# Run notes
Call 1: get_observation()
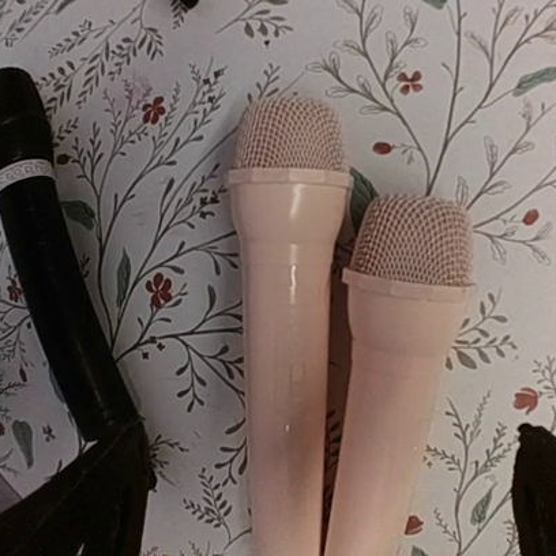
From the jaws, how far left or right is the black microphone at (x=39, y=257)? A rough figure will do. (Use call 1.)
0.14 m left
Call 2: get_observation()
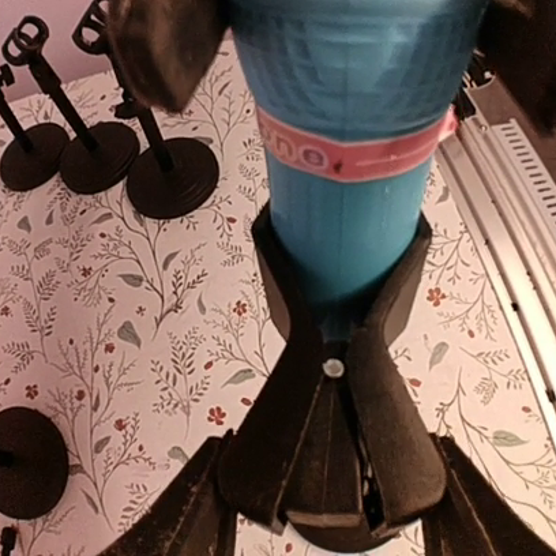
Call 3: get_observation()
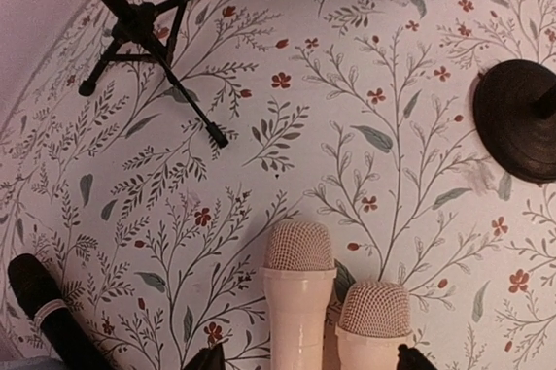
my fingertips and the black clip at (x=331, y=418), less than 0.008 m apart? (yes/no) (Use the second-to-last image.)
no
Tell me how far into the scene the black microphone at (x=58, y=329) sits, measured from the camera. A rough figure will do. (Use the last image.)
0.21 m
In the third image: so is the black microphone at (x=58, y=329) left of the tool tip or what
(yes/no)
yes
